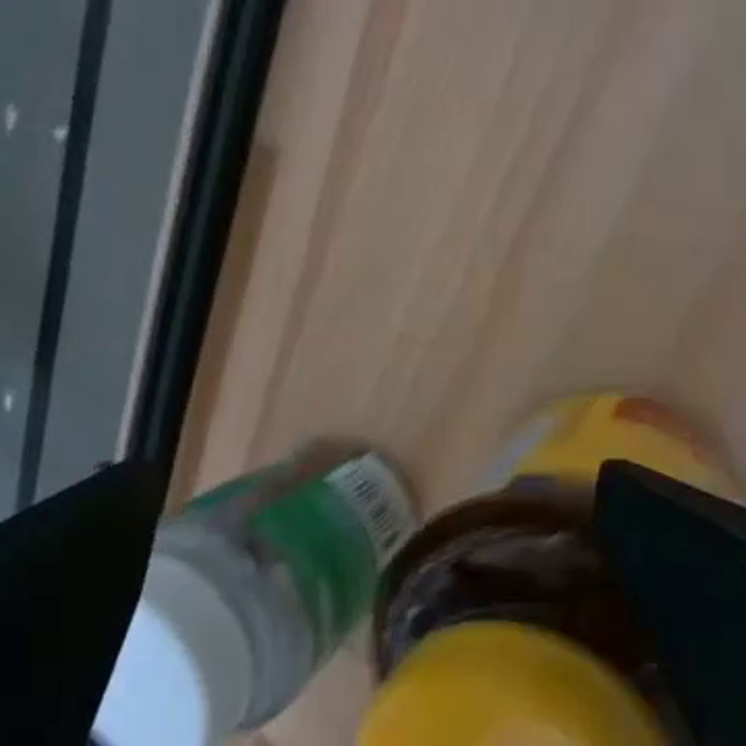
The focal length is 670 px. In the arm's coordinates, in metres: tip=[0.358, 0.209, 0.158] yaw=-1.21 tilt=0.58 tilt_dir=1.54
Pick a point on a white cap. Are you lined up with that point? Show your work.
White cap: pixel (181, 684)
Where the gripper would land: (559, 394)
Error right in the image ≈ -0.057 m
Error up in the image ≈ -0.057 m
Image right, in the arm's axes = (cos(yaw), sin(yaw)) = (cos(-1.21), sin(-1.21)) = (0.353, -0.936)
Image up, in the arm's axes = (-sin(yaw), cos(yaw)) = (0.936, 0.353)
Move = error right · image right + error up · image up = -0.057 · (0.353, -0.936) + (-0.057) · (0.936, 0.353) = (-0.073, 0.033) m
Goal = tip + move = (0.358, 0.209) + (-0.073, 0.033) = (0.285, 0.242) m
Length of the move = √((-0.073)² + 0.033²) = 0.080 m
Lined up (within 0.02 m)? 0.080 ≥ 0.02, so no
